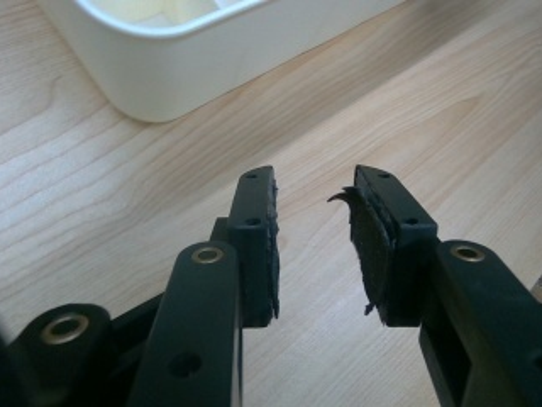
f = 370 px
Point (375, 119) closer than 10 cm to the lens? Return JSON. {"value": false}
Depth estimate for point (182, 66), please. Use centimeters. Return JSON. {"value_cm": 14.9}
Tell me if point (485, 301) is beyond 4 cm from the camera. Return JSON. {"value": true}
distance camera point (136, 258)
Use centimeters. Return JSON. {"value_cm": 17.4}
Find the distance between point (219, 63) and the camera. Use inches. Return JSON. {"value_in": 6.6}
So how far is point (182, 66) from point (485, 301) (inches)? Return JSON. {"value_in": 5.3}
